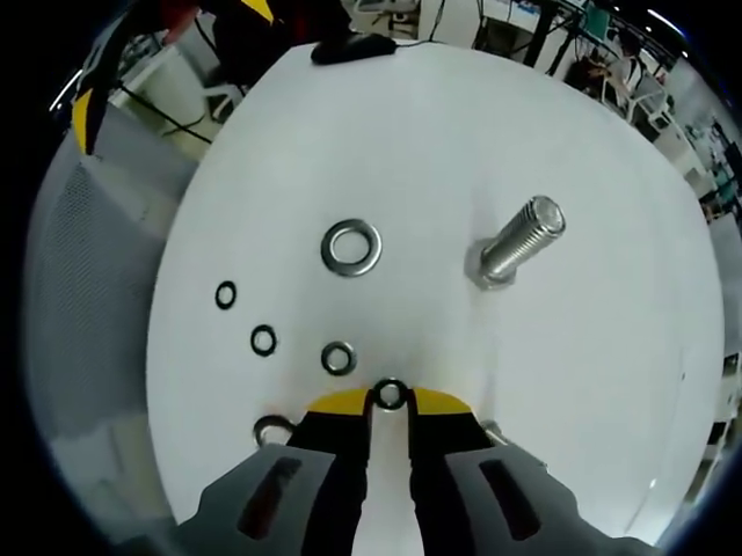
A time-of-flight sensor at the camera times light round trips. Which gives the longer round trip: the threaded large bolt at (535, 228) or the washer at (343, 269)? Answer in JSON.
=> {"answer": "the washer"}
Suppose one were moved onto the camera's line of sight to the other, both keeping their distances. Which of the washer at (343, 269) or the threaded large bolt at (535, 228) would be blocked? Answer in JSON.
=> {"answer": "the washer"}
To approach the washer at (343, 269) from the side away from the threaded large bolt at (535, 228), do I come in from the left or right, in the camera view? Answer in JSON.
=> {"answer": "left"}
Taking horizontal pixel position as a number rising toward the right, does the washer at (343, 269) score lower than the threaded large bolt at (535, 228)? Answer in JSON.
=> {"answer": "yes"}
